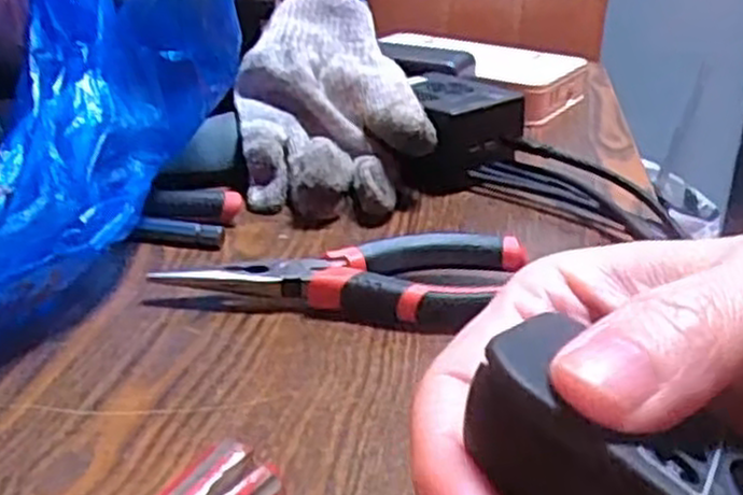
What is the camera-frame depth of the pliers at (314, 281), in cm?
36.1
